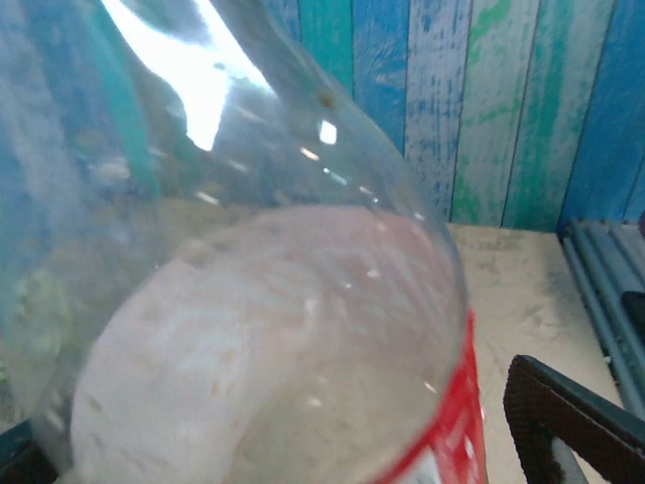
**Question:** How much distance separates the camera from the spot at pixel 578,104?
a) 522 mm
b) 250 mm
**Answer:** a) 522 mm

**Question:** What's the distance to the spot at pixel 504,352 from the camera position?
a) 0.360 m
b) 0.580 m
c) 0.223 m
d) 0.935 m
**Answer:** a) 0.360 m

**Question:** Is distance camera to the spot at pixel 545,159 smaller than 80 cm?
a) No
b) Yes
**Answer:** b) Yes

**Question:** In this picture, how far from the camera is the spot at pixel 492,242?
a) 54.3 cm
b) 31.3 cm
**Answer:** a) 54.3 cm

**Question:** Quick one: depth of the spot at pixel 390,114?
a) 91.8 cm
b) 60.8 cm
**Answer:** b) 60.8 cm

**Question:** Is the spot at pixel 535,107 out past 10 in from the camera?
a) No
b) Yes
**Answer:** b) Yes

